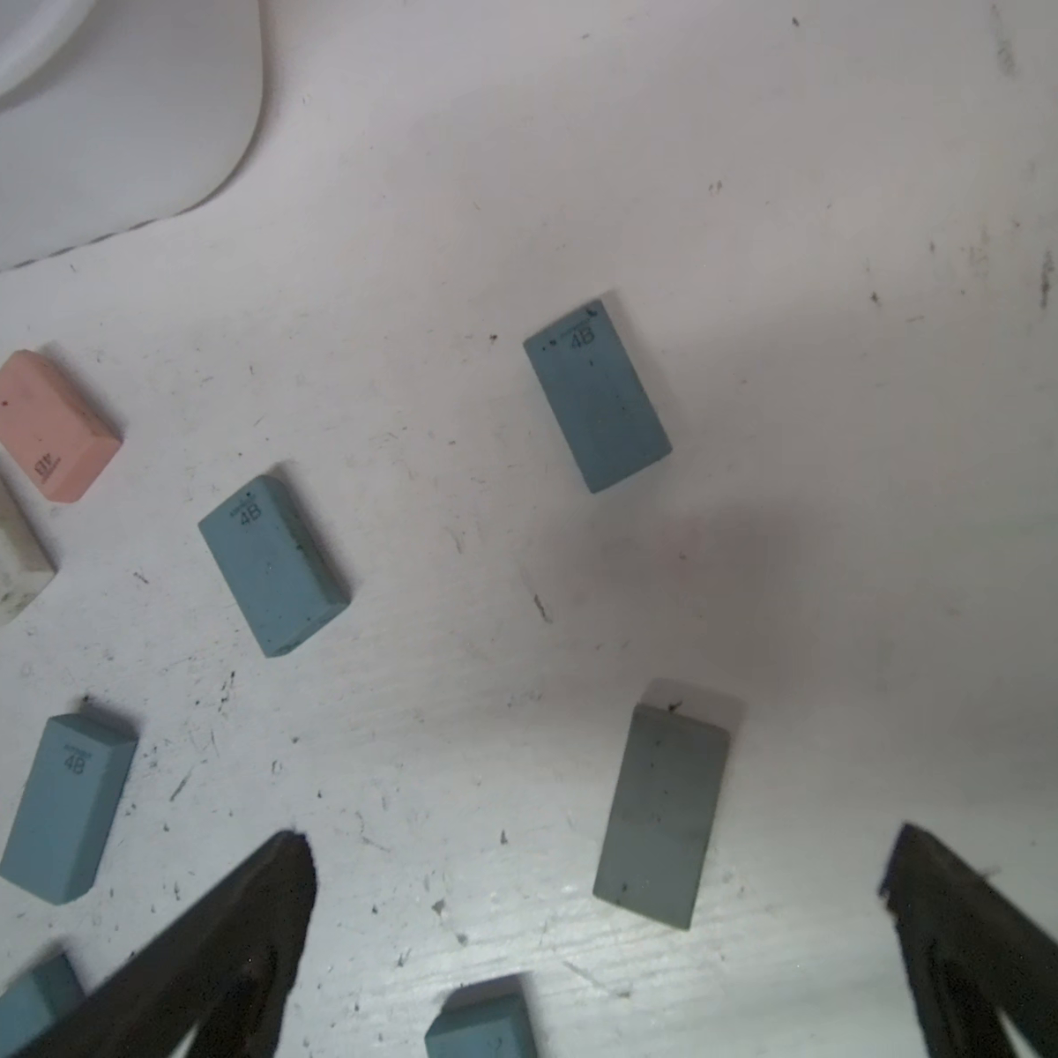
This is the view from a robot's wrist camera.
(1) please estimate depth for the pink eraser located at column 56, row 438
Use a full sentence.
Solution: The pink eraser located at column 56, row 438 lies at roughly 187 mm from the camera.
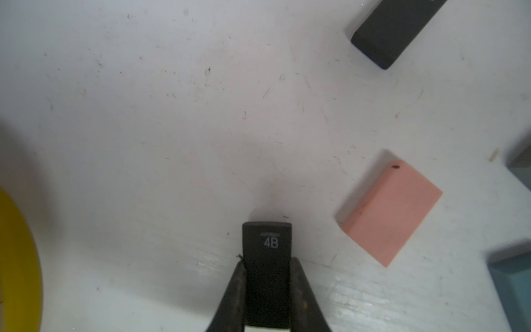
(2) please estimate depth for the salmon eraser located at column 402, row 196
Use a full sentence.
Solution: The salmon eraser located at column 402, row 196 lies at roughly 90 mm from the camera.
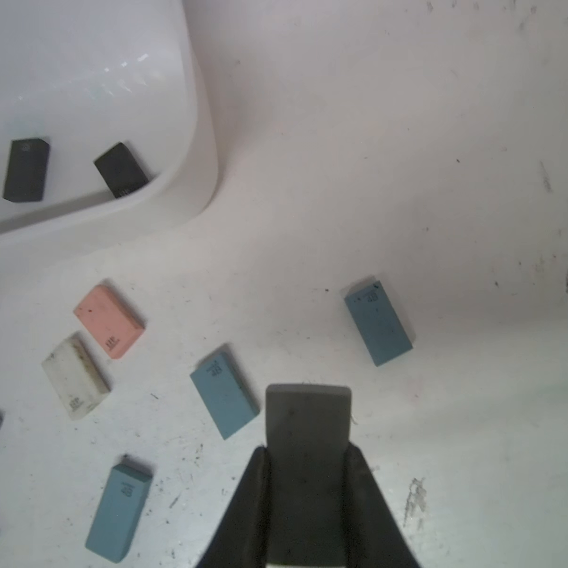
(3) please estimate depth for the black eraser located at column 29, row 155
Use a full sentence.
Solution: The black eraser located at column 29, row 155 lies at roughly 241 mm from the camera.
